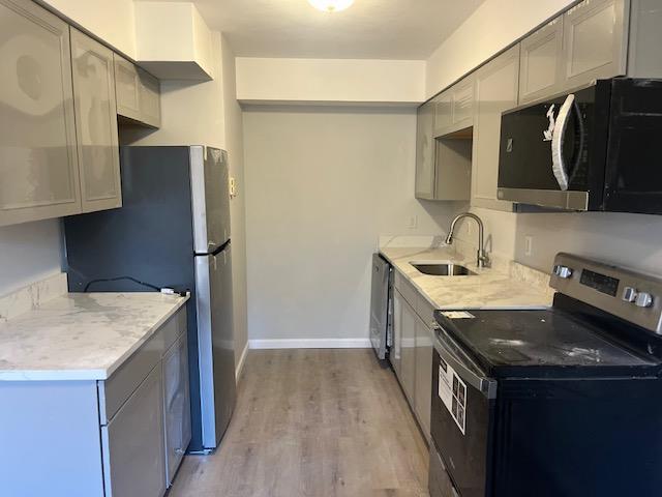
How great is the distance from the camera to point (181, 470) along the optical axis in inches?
97.8

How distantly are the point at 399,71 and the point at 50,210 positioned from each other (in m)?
2.77

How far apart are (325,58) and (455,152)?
47.8 inches

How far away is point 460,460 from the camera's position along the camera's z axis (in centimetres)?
168

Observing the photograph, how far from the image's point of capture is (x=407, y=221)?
4.18 meters

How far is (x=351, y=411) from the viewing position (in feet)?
10.3

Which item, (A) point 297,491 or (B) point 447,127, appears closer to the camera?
(A) point 297,491

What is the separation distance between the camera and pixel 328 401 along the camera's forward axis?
10.7 ft

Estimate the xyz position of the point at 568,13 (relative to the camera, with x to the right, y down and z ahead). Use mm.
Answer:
(861, -849, 1727)

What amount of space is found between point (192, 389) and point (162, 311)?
627 millimetres

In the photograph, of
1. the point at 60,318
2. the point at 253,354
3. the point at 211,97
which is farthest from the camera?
the point at 253,354

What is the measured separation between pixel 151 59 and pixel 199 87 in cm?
48

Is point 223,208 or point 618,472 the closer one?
point 618,472

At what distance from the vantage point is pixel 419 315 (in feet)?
8.63

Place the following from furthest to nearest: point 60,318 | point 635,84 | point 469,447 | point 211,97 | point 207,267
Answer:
point 211,97
point 207,267
point 60,318
point 469,447
point 635,84

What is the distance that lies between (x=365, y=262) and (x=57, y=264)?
249 cm

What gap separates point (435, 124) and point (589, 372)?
2.42 metres

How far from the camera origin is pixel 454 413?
5.71 feet

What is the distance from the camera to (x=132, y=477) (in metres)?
1.72

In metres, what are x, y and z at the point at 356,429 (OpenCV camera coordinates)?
(0.15, 1.10, 2.91)

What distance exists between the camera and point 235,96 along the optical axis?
3549 mm

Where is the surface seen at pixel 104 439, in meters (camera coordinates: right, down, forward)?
(-0.73, 0.61, 1.53)
